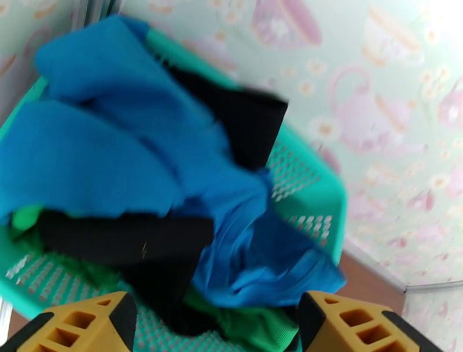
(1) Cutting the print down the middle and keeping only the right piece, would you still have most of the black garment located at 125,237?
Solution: no
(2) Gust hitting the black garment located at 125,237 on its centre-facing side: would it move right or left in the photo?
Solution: left
